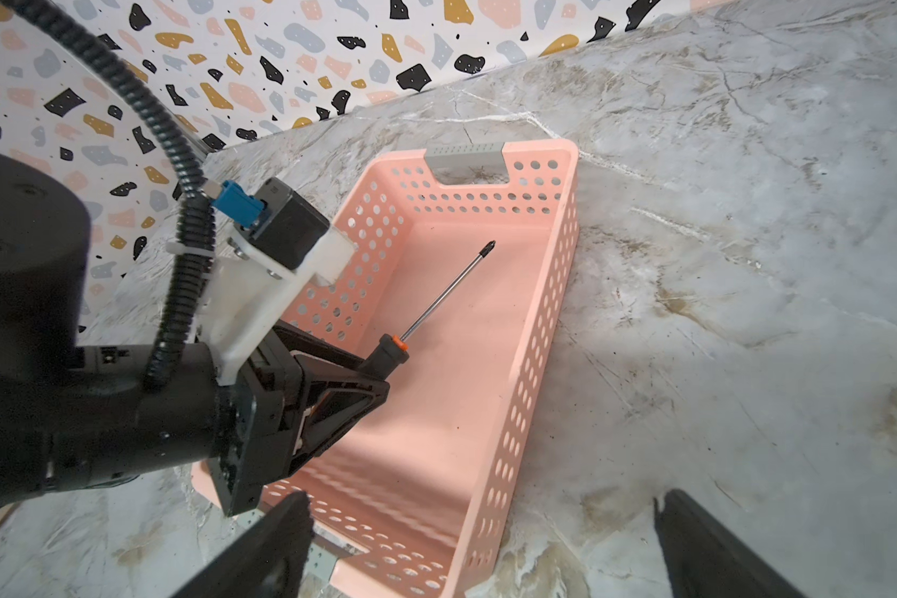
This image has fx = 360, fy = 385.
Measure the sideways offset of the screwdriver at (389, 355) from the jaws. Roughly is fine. left: 0.07 m
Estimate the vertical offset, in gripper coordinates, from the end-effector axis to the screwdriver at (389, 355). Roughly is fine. down: 0.06 m
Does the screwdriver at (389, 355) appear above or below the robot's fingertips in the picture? above
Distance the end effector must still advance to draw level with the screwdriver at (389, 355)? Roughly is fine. ~0.15 m
